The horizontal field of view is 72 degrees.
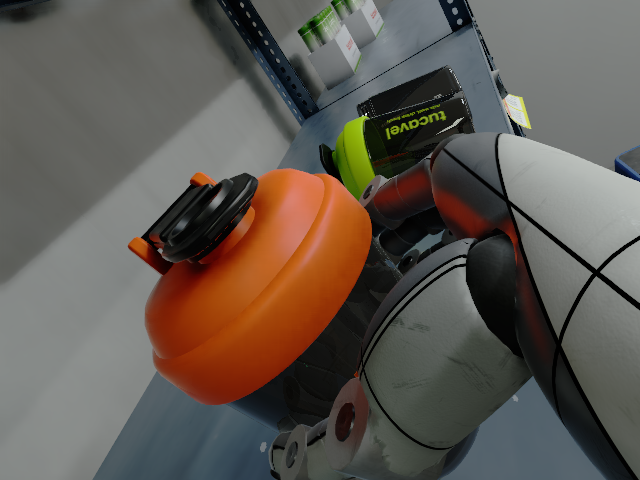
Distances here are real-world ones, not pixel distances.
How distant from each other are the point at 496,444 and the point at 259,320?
154mm

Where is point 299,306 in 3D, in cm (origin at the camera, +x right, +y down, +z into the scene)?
(-0.6, 1.9, 12.5)

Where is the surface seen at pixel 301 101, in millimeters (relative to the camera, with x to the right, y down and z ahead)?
(-43, -318, 1021)

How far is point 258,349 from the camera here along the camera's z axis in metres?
0.125

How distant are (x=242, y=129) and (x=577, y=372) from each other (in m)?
0.914

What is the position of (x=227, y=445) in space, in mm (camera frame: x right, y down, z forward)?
(-66, 148, 319)

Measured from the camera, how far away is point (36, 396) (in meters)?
0.430

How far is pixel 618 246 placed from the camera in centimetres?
6.3

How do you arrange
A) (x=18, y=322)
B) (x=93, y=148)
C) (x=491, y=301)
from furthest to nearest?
1. (x=93, y=148)
2. (x=18, y=322)
3. (x=491, y=301)

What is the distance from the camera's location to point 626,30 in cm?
195.2

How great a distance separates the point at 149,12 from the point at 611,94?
7.094 feet

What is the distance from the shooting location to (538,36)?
2.031 m

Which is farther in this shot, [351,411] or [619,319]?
[351,411]

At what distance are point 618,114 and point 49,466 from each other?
101.21 inches

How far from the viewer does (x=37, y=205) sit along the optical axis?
0.498m

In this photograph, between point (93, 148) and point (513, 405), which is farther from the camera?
point (93, 148)

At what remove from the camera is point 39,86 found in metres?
0.555

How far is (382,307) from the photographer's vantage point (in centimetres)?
9.8

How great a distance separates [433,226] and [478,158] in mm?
81

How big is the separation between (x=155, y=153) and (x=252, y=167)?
246 mm

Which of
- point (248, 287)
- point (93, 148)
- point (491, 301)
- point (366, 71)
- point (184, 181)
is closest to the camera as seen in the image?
point (491, 301)

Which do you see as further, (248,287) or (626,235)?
(248,287)

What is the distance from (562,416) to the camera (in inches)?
2.58
